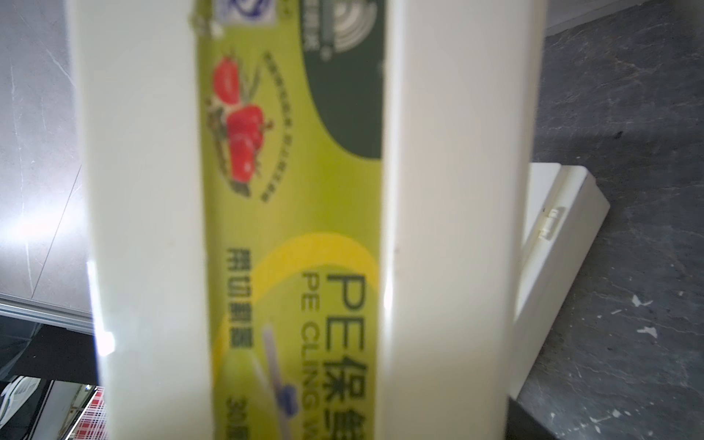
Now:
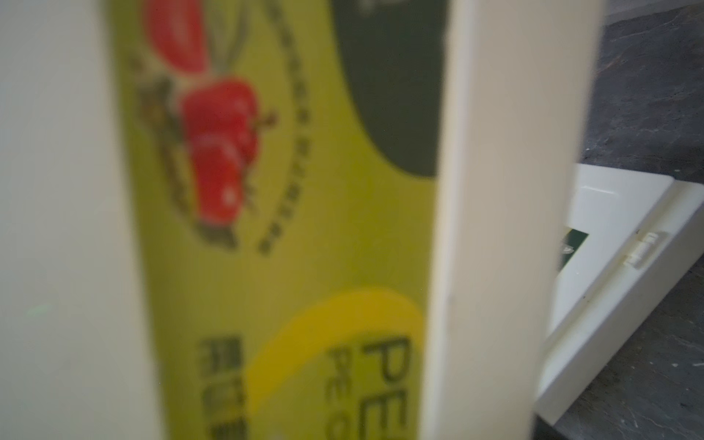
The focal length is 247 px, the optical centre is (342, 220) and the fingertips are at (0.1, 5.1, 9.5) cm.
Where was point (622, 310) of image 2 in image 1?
[547, 276]
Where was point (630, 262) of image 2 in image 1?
[542, 235]
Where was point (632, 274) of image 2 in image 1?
[546, 244]
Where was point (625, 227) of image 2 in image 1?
[536, 208]
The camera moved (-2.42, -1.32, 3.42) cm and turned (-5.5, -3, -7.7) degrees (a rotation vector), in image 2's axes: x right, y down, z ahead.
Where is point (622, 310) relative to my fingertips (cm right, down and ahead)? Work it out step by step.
In image 1: (547, 276)
Lens distortion: small
Corrected for the turn = (547, 276) rotated by (5.5, 3, 7.7) degrees = (557, 282)
Parallax in x = 557 - 622 = -65 px
Pixels from centre = 557 - 342 = 215 px
Depth = (focal length * move right - pixels from centre * move ahead) / parallax = (247 * (-2.42) - 215 * 3.42) / (-65) = (-597.74 - 735.3) / (-65) = -1333.04 / (-65) = 20.5 cm
Right of the camera ≈ 23.3 cm
Down from the camera ≈ 7.0 cm
Offset = (right, down, depth) - fingertips = (23.3, 7.0, 20.5) - (0.1, 5.1, 9.5) = (23.2, 1.9, 11.0) cm
Would closing now pinch that exact spot? no
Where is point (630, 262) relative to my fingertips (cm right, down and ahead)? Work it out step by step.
In image 1: (542, 235)
Lens distortion: small
Corrected for the turn = (542, 235) rotated by (5.5, 3, 7.7) degrees = (560, 240)
Parallax in x = 560 - 630 = -70 px
Pixels from centre = 560 - 342 = 218 px
Depth = (focal length * move right - pixels from centre * move ahead) / parallax = (247 * (-2.42) - 218 * 3.42) / (-70) = (-597.74 - 745.56) / (-70) = -1343.3 / (-70) = 19.2 cm
Right of the camera ≈ 22.4 cm
Down from the camera ≈ 3.1 cm
Offset = (right, down, depth) - fingertips = (22.4, 3.1, 19.2) - (0.1, 5.1, 9.5) = (22.3, -2.0, 9.7) cm
Would closing now pinch that exact spot? no
